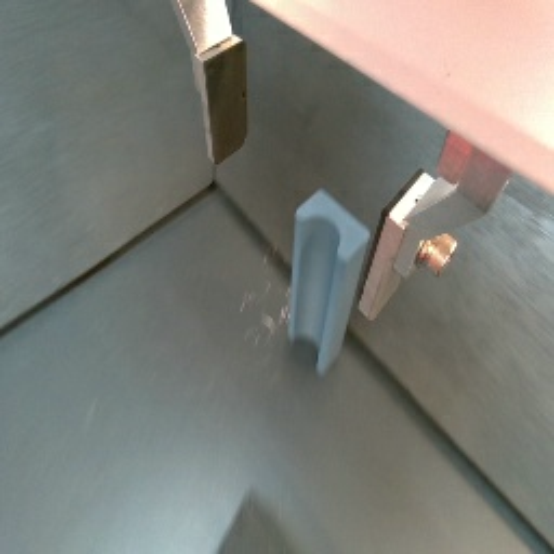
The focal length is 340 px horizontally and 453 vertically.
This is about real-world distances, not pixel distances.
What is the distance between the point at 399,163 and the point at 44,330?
297mm

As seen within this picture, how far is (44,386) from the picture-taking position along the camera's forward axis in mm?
250

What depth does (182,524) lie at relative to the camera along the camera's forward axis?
0.21 metres

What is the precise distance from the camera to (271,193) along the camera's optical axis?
1.015ft

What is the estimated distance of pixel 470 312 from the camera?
223 millimetres

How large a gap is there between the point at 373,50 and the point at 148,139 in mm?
280

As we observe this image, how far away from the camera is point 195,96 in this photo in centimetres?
33.4

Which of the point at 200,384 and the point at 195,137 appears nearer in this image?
the point at 200,384

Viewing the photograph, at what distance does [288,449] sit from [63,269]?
21.5 cm

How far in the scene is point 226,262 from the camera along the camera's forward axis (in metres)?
0.31

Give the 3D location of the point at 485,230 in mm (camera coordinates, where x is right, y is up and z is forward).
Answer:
(142, 24, 222)

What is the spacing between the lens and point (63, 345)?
0.27m

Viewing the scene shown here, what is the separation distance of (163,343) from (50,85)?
0.18 m

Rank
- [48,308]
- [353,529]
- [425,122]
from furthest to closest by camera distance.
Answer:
1. [48,308]
2. [425,122]
3. [353,529]

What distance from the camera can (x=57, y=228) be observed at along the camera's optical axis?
0.28 meters

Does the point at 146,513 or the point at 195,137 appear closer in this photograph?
the point at 146,513

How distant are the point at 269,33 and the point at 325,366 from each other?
0.24m

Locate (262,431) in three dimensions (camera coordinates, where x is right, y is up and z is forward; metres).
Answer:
(-0.005, -0.080, 0.236)

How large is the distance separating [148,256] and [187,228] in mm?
42

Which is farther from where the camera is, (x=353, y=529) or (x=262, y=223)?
(x=262, y=223)

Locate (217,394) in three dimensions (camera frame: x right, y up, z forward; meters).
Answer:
(-0.039, -0.064, 0.248)

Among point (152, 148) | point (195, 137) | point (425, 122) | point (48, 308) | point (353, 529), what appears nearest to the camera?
point (353, 529)

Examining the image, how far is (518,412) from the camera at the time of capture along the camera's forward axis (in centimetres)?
20.7
